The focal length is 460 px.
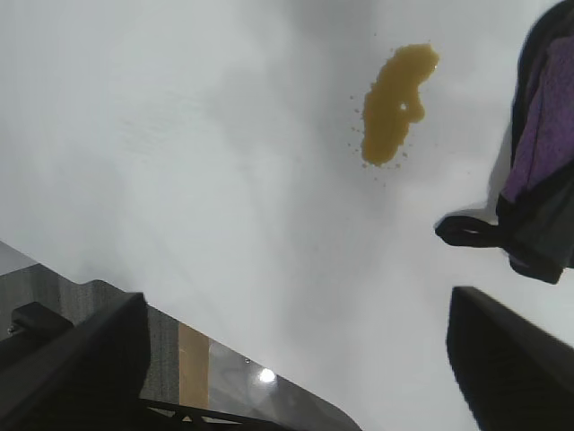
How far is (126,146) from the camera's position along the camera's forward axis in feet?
1.39

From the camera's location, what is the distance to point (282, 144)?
337mm

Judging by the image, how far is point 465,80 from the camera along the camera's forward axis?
0.27 metres

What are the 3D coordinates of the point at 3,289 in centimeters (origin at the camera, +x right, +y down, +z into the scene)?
(-137.4, 40.5, 222.1)

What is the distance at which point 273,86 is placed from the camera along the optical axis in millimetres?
331

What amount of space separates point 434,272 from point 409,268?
0.64 inches

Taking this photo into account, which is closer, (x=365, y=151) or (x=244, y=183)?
(x=365, y=151)

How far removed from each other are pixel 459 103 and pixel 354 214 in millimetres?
98

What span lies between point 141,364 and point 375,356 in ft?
0.81

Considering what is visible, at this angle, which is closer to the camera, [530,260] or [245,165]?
[530,260]

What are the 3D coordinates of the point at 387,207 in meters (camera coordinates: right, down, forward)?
(0.065, 0.002, 0.304)

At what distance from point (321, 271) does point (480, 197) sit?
0.409ft

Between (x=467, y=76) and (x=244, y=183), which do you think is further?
(x=244, y=183)

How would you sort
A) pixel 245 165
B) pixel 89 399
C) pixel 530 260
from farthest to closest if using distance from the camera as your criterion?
1. pixel 245 165
2. pixel 530 260
3. pixel 89 399

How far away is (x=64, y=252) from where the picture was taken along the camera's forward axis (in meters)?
0.51

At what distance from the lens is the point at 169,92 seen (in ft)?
1.26

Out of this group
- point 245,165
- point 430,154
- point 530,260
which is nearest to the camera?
point 530,260

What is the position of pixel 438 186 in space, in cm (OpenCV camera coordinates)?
(9.1, -1.1, 28.4)

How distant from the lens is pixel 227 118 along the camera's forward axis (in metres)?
0.36

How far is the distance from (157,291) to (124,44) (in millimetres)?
226

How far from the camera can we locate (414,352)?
0.31 metres

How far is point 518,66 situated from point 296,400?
299 mm

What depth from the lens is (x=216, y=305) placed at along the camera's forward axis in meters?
0.41
